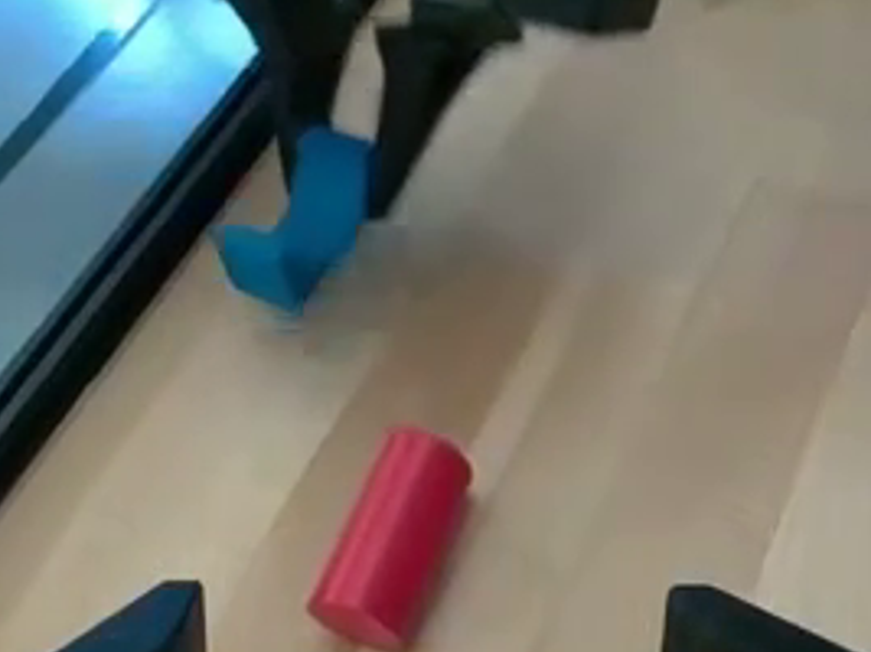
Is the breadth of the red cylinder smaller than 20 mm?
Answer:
No
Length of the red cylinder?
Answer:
About 63 mm
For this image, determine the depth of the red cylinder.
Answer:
About 289 mm
